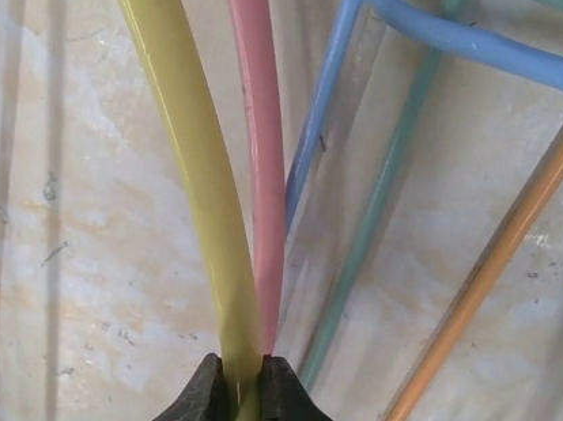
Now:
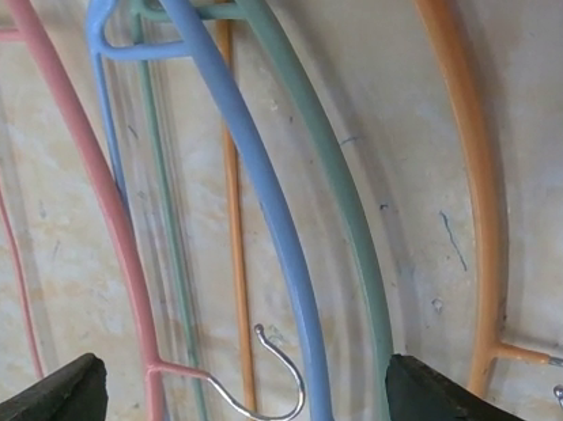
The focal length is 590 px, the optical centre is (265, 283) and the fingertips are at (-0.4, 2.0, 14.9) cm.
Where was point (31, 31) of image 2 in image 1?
out of view
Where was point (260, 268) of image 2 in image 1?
[450, 385]
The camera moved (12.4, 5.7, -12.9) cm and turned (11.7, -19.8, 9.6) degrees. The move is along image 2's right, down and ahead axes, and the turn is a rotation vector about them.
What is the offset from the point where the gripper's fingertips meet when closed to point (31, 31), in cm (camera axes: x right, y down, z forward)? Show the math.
In image 1: out of view, so can't triangulate
Depth: about 25.5 cm
Right of the camera = (x - centre x) * depth / focal length = (31 - 265) * 25.5 / 590 = -10.1 cm
Down from the camera = (y - centre y) * depth / focal length = (31 - 283) * 25.5 / 590 = -10.9 cm
From the fingertips = (right, down, depth) - fingertips = (-10.1, -10.9, 25.5) - (-0.4, 2.0, 14.9) = (-9.7, -12.9, 10.6) cm
Between the fingers? no
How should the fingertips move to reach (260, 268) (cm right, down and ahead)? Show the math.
In image 1: (450, 385)
Lens distortion: small
Without the rotation = (450, 385) rotated by (-11.7, 19.8, -9.6) degrees = (766, 490)
Shift in x = 766 - 260 = 506 px
Pixels from centre = 766 - 265 = 501 px
Depth = (focal length * move right - pixels from centre * move ahead) / shift = (590 * 12.4 - 501 * (-12.9)) / 506 = (7316 - (-6462.9)) / 506 = 13778.9 / 506 = 27.2 cm
Right of the camera = (x - centre x) * depth / focal length = (260 - 265) * 27.2 / 590 = -0.2 cm
Down from the camera = (y - centre y) * depth / focal length = (268 - 283) * 27.2 / 590 = -0.7 cm
From the fingertips = (right, down, depth) - fingertips = (-0.2, -0.7, 27.2) - (-0.4, 2.0, 14.9) = (0.2, -2.7, 12.3) cm
Between the fingers? no
